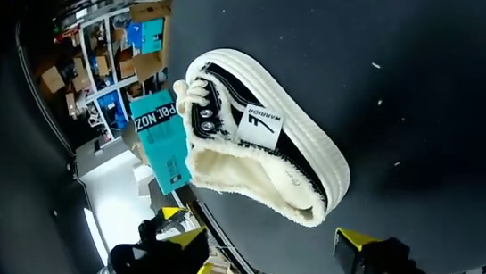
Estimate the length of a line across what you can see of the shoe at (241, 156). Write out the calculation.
Actual span: about 13.0 cm
Edge pixels: (208, 188), (297, 104)
Apparent span = sqrt((297 - 208)^2 + (188 - 104)^2) = 122 px
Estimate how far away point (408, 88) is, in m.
0.096
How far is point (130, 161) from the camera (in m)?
3.226
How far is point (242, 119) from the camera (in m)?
0.159
